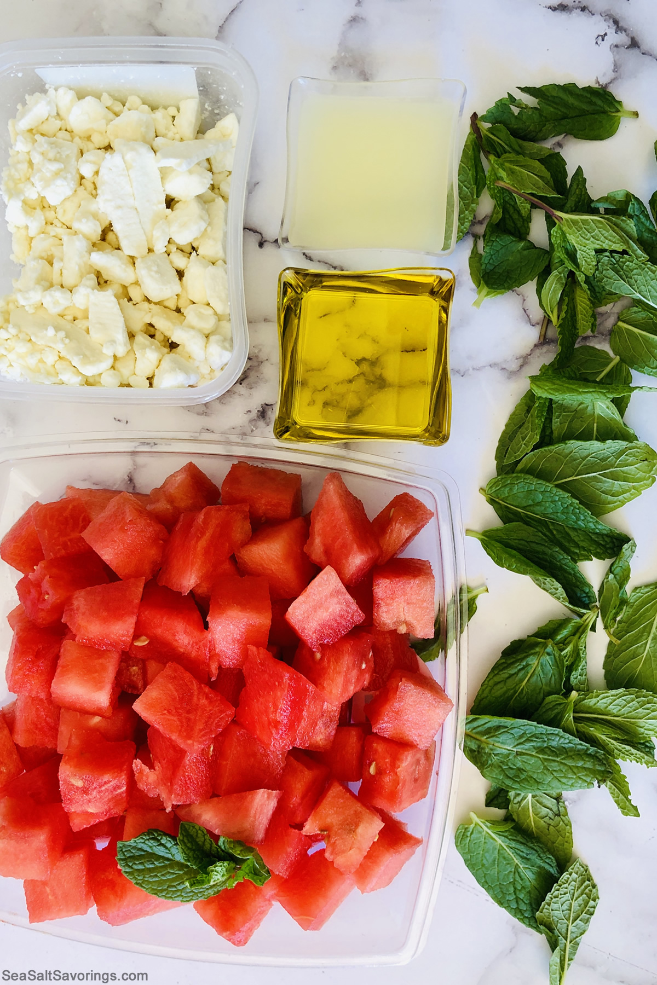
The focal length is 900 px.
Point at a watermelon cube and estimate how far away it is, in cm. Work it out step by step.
Position in the image: (341, 532)
Opposite edges: (327, 475), (355, 584)
Size in the image = sqrt((355 - 327)^2 + (584 - 475)^2) = 113 px
Real size ≈ 4.3 cm
Depth = focal length * real size / size in the image = 900 * 4.3 / 113 = 34.2 cm
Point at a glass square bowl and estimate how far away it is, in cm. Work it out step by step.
Position in the image: (364, 355)
Opposite edges: (288, 440), (441, 269)
Size in the image = sqrt((441 - 288)^2 + (440 - 269)^2) = 229 px
Real size ≈ 9.5 cm
Depth = focal length * real size / size in the image = 900 * 9.5 / 229 = 37.3 cm
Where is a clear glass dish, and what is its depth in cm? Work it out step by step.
Position in the image: (372, 164)
Opposite edges: (279, 241), (464, 90)
Size in the image = sqrt((464 - 279)^2 + (241 - 90)^2) = 239 px
Real size ≈ 10.2 cm
Depth = focal length * real size / size in the image = 900 * 10.2 / 239 = 38.4 cm
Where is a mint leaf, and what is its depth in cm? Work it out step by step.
Position in the image: (532, 757)
Opposite edges: (465, 739), (609, 774)
Size in the image = sqrt((609 - 465)^2 + (774 - 739)^2) = 148 px
Real size ≈ 6.3 cm
Depth = focal length * real size / size in the image = 900 * 6.3 / 148 = 38.3 cm
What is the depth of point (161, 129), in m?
0.37
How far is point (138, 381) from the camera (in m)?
0.37
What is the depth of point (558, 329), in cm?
38.6
